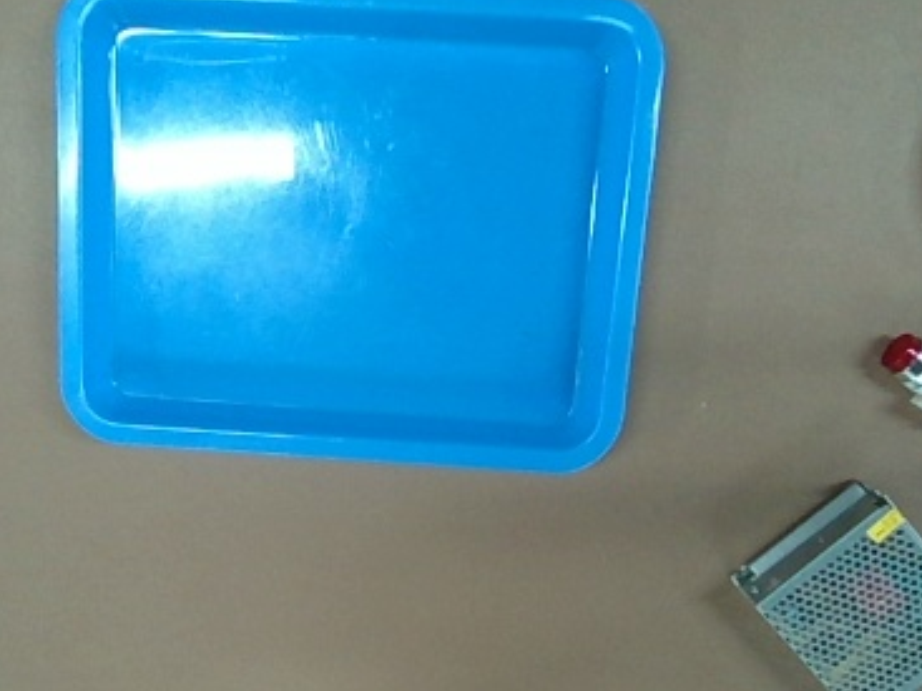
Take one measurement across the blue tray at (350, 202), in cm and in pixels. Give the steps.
Physical size ≈ 33.0 cm
Edges: (62, 203), (641, 236)
Size in pixels = sqrt((641 - 62)^2 + (236 - 203)^2) = 580 px
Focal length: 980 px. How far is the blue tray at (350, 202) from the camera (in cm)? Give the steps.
Distance from the camera = focal length * physical size / size in pixels = 980 * 33.0 / 580 = 55.8 cm
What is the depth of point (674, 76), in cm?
55.0
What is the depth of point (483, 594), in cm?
62.6
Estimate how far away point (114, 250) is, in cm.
58.1
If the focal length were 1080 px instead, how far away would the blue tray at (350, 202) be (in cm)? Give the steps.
Distance from the camera = focal length * physical size / size in pixels = 1080 * 33.0 / 580 = 61.4 cm
